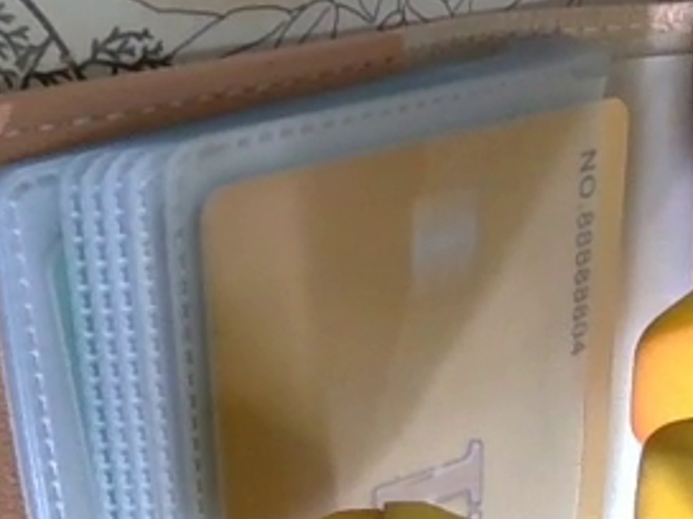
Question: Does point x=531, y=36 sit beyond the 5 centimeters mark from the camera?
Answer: yes

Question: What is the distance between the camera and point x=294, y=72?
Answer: The camera is 9.7 centimeters from point x=294, y=72.

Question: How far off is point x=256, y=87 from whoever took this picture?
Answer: 9.4 centimeters or so.

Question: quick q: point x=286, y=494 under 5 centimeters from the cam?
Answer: no

